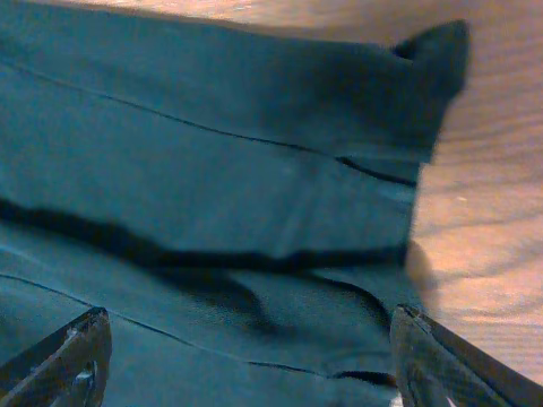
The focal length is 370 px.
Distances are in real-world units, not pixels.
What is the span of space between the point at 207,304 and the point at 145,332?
0.147 feet

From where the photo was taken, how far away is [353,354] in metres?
0.173

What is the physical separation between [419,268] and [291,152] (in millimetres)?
87

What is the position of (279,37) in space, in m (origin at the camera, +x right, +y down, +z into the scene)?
(0.004, -0.085, 0.187)

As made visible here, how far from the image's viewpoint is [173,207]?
0.203 metres

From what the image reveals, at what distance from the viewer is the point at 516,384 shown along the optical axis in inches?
2.34

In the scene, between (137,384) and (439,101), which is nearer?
(439,101)

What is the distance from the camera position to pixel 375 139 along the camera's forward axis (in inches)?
7.24

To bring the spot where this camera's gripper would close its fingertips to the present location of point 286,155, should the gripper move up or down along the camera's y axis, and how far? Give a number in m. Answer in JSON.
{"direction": "up", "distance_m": 0.059}

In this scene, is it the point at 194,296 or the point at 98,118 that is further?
the point at 98,118

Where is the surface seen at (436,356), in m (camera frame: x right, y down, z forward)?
(0.032, 0.030, 0.074)

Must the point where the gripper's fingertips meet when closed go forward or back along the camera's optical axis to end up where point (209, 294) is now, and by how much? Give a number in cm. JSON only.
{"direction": "forward", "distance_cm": 8.8}

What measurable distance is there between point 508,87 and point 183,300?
18.4 cm

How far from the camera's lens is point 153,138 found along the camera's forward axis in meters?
0.201

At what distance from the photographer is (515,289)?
0.183 meters

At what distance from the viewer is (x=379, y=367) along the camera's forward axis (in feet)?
0.571

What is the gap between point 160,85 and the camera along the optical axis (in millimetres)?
198

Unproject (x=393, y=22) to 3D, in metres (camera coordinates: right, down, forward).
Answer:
(0.058, -0.088, 0.180)

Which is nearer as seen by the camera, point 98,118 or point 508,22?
point 508,22

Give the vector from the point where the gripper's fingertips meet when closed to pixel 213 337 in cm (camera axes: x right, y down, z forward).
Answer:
(-2.2, 3.0, 8.0)

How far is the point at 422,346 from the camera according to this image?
0.079 m

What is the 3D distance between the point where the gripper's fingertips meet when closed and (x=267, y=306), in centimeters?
8.5

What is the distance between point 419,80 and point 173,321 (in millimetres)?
164

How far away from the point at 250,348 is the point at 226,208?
7.2 centimetres

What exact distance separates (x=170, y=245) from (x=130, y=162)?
53 mm
